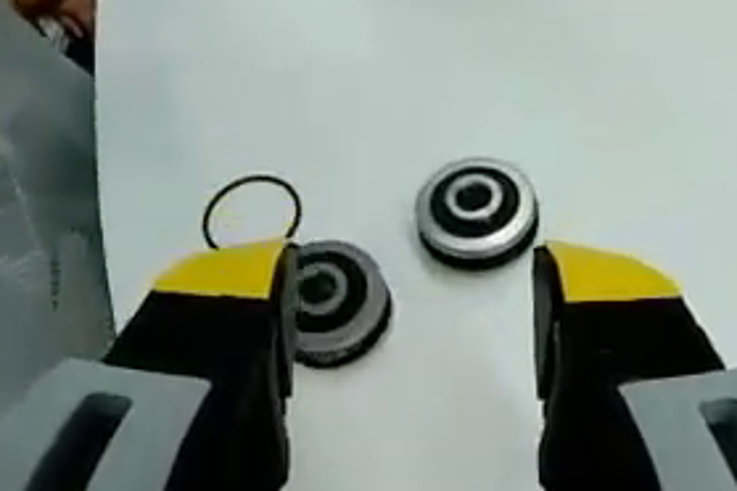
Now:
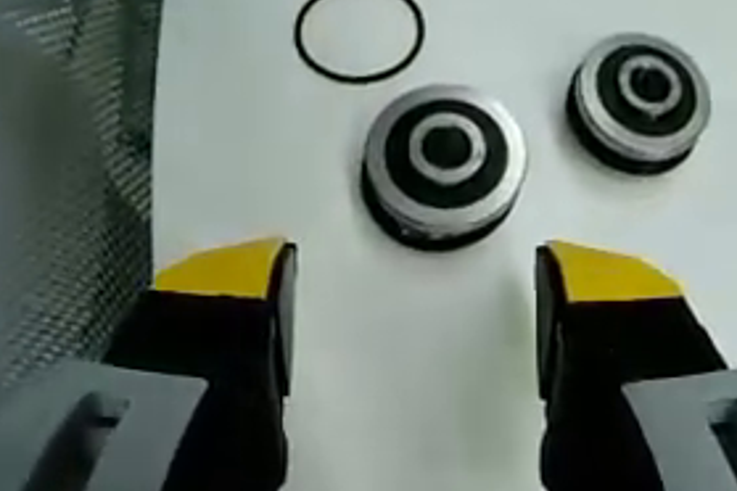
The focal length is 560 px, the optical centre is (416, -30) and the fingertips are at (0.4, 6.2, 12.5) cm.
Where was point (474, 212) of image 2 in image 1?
[349, 328]
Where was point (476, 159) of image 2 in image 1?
[341, 293]
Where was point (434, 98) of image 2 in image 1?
[309, 253]
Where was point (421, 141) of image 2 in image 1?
[299, 287]
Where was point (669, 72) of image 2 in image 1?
[492, 182]
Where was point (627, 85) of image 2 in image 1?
[454, 203]
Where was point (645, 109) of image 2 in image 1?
[472, 216]
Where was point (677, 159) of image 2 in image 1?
[523, 243]
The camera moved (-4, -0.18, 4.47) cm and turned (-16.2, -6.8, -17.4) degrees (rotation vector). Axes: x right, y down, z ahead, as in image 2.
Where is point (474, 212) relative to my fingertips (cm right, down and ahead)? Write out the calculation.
Same point in image 1: (349, 328)
Lens distortion: too large to triangulate
Estimated depth ≈ 12.4 cm
Right of the camera ≈ 1.4 cm
Down from the camera ≈ 5.8 cm
Offset = (right, down, depth) - fingertips = (1.4, 5.8, 12.4) - (0.4, 6.2, 12.5) = (1.0, -0.4, -0.1) cm
Between the fingers? yes
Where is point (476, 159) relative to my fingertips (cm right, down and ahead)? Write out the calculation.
Same point in image 1: (341, 293)
Lens distortion: too large to triangulate
Estimated depth ≈ 13.1 cm
Right of the camera ≈ 1.5 cm
Down from the camera ≈ 4.6 cm
Offset = (right, down, depth) - fingertips = (1.5, 4.6, 13.1) - (0.4, 6.2, 12.5) = (1.1, -1.6, 0.6) cm
Between the fingers? maybe
